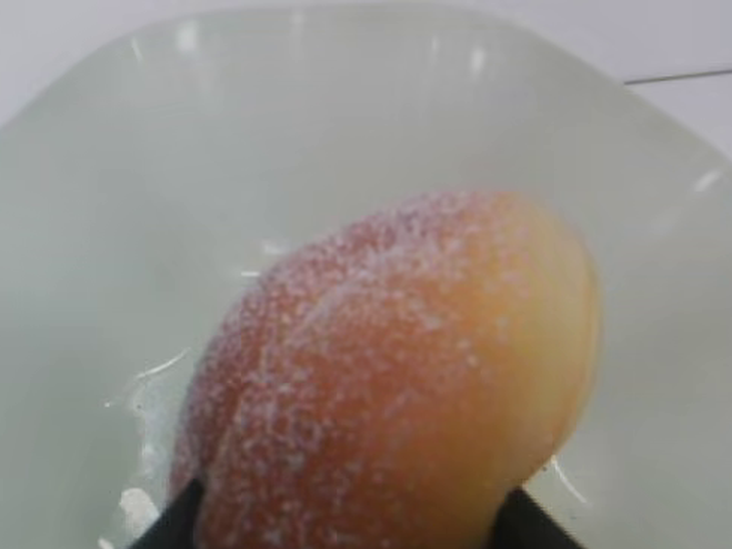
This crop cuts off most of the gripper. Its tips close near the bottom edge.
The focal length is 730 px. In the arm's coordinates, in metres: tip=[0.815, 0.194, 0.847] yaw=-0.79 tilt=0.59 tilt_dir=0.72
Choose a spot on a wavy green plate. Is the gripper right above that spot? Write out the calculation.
Wavy green plate: pixel (8, 299)
Going straight down, the gripper lands at: (352, 529)
Offset right in the image: about -0.077 m
Offset up in the image: about 0.049 m
Image right, in the arm's axes = (cos(yaw), sin(yaw)) = (cos(-0.79), sin(-0.79)) = (0.704, -0.710)
Image up, in the arm's axes = (-sin(yaw), cos(yaw)) = (0.710, 0.704)
Move = offset right * image right + offset up * image up = -0.077 * (0.704, -0.710) + 0.049 * (0.710, 0.704) = (-0.019, 0.089) m
New position = tip + move = (0.815, 0.194) + (-0.019, 0.089) = (0.796, 0.283) m
Distance to move = sqrt((-0.019)^2 + 0.089^2) = 0.091 m
Lined up (within 0.02 m)? 0.091 >= 0.02, so no
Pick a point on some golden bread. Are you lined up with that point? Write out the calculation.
Golden bread: pixel (382, 449)
Going straight down, the gripper lands at: (352, 529)
Offset right in the image: about 0.001 m
Offset up in the image: about 0.011 m
Image right, in the arm's axes = (cos(yaw), sin(yaw)) = (cos(-0.79), sin(-0.79)) = (0.704, -0.710)
Image up, in the arm's axes = (-sin(yaw), cos(yaw)) = (0.710, 0.704)
Move = offset right * image right + offset up * image up = 0.001 * (0.704, -0.710) + 0.011 * (0.710, 0.704) = (0.009, 0.007) m
New position = tip + move = (0.815, 0.194) + (0.009, 0.007) = (0.824, 0.201) m
Distance to move = sqrt(0.009^2 + 0.007^2) = 0.011 m
Lined up (within 0.02 m)? 0.011 < 0.02, so yes
